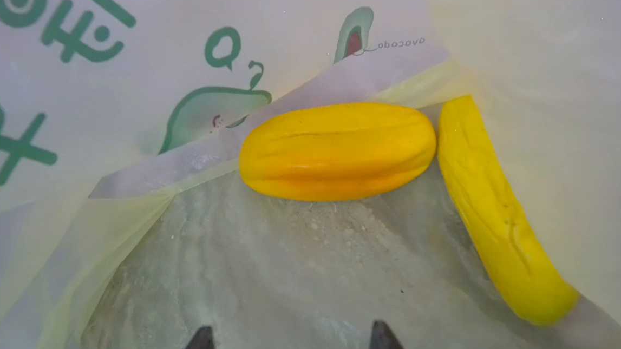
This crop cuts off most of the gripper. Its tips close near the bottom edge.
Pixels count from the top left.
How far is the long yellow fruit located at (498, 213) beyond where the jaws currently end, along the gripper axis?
Around 8.0 cm
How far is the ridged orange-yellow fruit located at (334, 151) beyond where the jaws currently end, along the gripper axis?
Around 12.7 cm
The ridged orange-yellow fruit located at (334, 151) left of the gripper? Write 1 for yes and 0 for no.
0
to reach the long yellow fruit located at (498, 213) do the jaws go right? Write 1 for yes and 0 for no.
1
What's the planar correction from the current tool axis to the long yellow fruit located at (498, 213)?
10.4 cm right and 2.4 cm down
